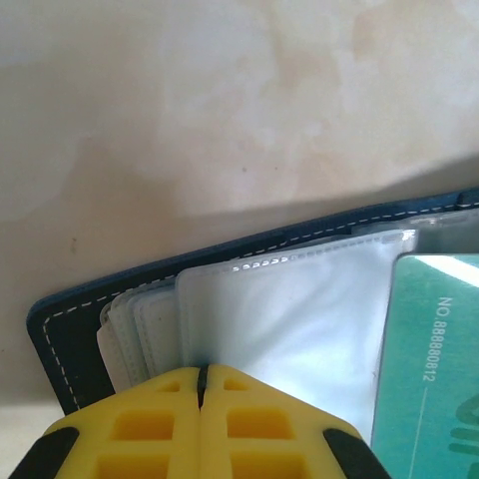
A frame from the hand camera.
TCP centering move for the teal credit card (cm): 6 to the right; 1 up
